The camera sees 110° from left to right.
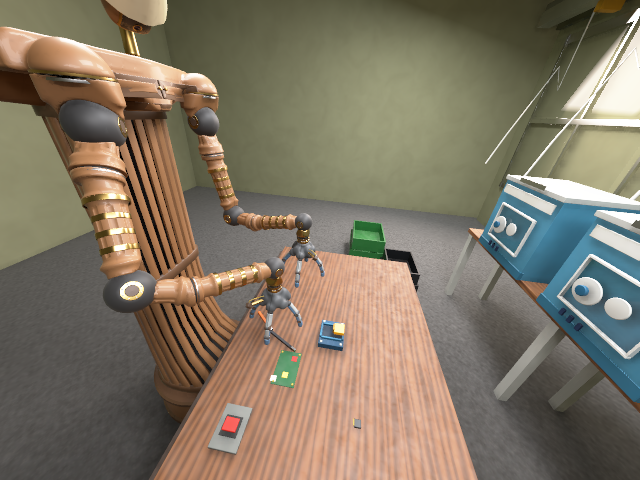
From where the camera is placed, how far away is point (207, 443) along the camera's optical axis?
0.68 metres

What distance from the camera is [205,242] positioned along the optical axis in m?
3.18

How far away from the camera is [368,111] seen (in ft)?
13.50

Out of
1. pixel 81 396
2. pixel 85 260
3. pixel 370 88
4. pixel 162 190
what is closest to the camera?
pixel 162 190

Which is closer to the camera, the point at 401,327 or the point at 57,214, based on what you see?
the point at 401,327

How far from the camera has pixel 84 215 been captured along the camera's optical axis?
3.14m

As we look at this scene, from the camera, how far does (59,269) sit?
8.182ft

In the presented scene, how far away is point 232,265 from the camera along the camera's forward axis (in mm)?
2762

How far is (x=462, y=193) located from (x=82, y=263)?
608.0 centimetres

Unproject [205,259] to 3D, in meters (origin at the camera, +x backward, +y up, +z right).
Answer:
(-2.833, -0.246, -1.442)

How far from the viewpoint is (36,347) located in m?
1.72

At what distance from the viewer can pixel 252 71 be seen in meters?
4.09

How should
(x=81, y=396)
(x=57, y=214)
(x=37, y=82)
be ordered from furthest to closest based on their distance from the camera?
(x=57, y=214) → (x=81, y=396) → (x=37, y=82)

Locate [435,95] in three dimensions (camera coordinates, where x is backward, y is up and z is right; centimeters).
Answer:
(-385.7, 247.7, 198.0)

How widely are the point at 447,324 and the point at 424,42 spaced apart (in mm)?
4197

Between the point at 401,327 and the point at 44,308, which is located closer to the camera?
the point at 401,327

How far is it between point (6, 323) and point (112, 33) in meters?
3.87

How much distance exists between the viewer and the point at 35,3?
95.42 inches

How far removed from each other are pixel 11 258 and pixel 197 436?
355.5cm

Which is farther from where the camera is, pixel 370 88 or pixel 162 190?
pixel 370 88

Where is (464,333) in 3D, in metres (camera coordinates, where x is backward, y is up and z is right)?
(-2.095, -0.870, 1.345)

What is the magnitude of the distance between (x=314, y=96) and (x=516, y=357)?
4608mm

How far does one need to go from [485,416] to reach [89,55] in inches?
98.34
